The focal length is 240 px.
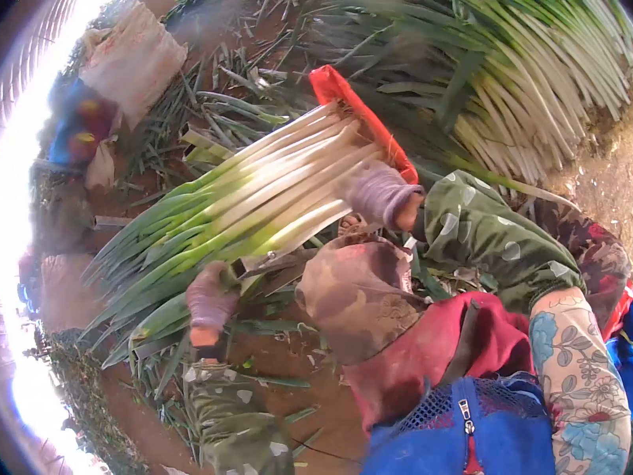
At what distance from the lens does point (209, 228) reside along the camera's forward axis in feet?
1.55

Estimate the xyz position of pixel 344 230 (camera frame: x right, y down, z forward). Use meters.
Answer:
(0.078, -0.020, 0.677)

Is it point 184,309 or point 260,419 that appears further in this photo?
point 184,309

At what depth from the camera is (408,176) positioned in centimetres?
34.9

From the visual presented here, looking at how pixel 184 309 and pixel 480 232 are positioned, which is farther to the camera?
pixel 184 309

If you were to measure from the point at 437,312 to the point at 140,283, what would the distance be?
0.63 metres

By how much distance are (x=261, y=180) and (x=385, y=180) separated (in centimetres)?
24.5

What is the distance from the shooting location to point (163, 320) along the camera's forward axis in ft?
1.37

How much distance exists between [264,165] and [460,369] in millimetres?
509

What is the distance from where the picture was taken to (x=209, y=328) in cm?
35.8

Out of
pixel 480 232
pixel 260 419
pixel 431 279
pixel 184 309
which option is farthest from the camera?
pixel 431 279

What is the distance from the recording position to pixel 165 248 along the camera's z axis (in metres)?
0.47

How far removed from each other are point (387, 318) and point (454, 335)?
0.422ft

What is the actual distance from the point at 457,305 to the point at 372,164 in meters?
0.27

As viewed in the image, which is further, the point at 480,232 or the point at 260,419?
the point at 260,419

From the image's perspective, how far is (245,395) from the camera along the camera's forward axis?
1.102ft

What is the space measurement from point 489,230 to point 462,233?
36 mm

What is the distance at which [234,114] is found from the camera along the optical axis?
2.957ft

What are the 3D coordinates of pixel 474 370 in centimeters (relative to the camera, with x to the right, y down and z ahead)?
(22.5, 19.5, 25.9)

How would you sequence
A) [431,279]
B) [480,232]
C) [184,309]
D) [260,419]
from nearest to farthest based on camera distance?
[480,232]
[260,419]
[184,309]
[431,279]

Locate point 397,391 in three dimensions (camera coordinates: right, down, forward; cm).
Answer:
(11.0, 21.9, 28.0)

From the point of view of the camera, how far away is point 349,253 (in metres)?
0.30

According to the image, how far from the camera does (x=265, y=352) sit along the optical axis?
79.3 cm
